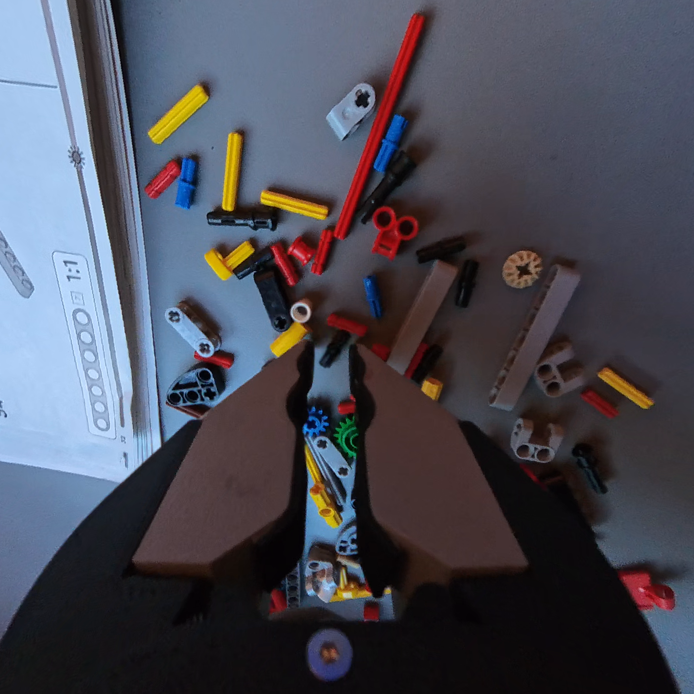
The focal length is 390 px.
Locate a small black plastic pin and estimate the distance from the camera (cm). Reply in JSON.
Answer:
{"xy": [333, 347], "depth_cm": 15.1}

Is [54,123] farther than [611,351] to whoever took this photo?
No

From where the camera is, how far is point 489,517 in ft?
0.230

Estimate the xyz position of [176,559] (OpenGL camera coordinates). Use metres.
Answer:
(-0.029, -0.036, -0.060)

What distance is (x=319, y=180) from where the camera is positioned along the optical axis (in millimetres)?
138

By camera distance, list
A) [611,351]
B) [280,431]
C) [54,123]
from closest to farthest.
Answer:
[280,431] < [54,123] < [611,351]

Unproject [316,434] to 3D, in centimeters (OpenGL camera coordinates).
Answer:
(-1.4, -3.8, -16.1)

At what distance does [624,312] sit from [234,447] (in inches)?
5.61

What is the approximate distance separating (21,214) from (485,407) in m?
0.185

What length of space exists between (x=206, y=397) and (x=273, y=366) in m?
0.059

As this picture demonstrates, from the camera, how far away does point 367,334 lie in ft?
0.502

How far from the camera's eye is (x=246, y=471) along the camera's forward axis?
0.256ft

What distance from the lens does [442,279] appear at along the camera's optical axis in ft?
0.459

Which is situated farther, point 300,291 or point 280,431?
point 300,291

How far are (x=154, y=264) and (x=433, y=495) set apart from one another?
0.438 ft

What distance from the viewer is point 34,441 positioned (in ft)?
0.571

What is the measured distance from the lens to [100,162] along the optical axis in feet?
0.438

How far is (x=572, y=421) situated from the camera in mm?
159
